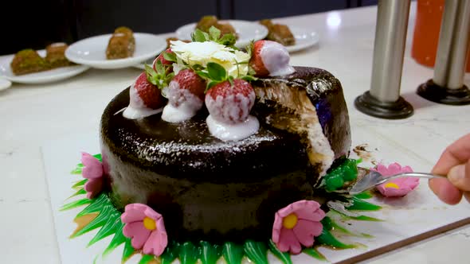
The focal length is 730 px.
Would the strawberry at (230, 101) make it through a 3 inches-wide passage? Answer in JSON. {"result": true}
Checking: how far is the chocolate cake at (219, 156) from my camera right now in inches? Answer in JSON. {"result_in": 26.0}
In the real world, how wide is the chocolate cake at (219, 156) in inches? Answer in JSON. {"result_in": 8.6}
I need the length of the white plate at (99, 45). Answer in inches. Answer in JSON. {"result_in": 6.3}
How far from the camera would you say the white plate at (99, 45) is in inches? Answer in JSON. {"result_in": 47.1}
